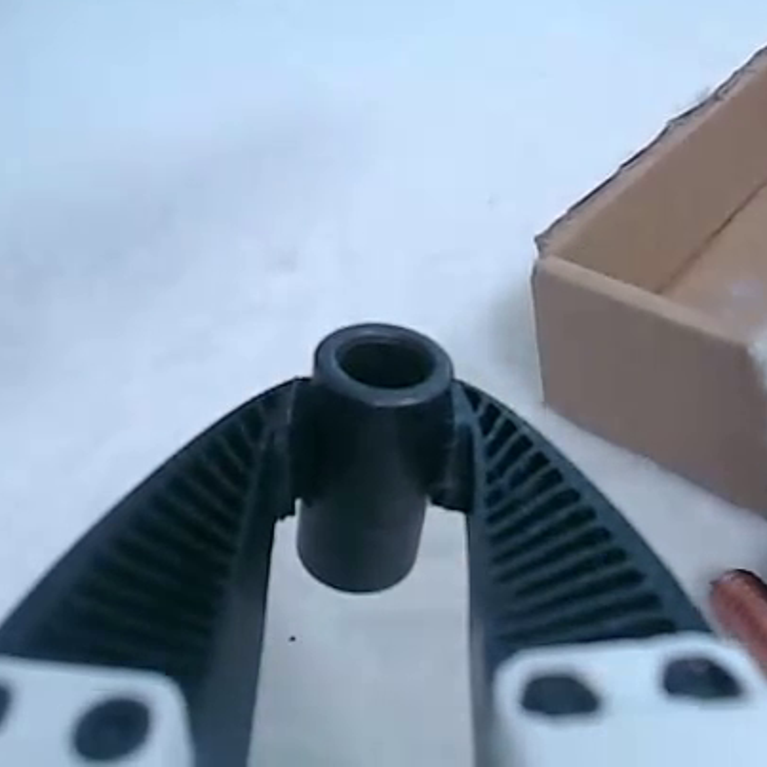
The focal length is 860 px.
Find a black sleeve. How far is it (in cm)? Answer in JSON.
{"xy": [370, 490], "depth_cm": 11.7}
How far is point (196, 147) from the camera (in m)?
0.342
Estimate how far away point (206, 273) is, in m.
0.266
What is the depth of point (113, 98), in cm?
40.1
